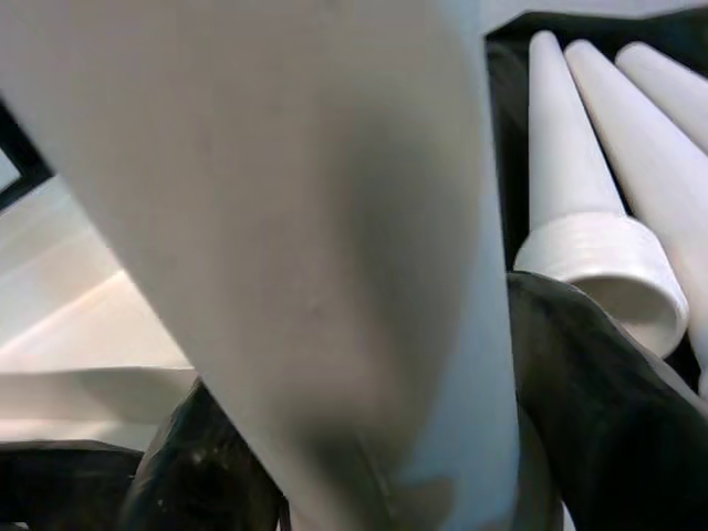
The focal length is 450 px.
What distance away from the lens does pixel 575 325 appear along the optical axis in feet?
0.212

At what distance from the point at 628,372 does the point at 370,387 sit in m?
0.034

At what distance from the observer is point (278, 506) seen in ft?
0.199

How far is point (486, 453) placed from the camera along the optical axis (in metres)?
0.060

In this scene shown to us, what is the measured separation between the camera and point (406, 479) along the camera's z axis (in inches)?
2.29

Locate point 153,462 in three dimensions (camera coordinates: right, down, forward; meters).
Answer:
(-0.025, 0.026, 0.058)

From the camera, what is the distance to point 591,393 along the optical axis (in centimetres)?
5.8

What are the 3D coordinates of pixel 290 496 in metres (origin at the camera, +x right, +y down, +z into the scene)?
(-0.008, 0.033, 0.062)

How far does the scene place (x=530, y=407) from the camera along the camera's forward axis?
6.4cm

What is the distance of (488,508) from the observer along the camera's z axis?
0.062 metres

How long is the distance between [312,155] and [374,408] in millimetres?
32

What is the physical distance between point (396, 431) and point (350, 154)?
0.115 ft

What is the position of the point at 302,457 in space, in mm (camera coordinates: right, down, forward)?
(-6, 26, 60)

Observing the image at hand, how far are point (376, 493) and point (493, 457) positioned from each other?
17 millimetres

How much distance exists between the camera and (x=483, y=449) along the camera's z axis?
0.196 feet

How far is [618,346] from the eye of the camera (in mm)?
62
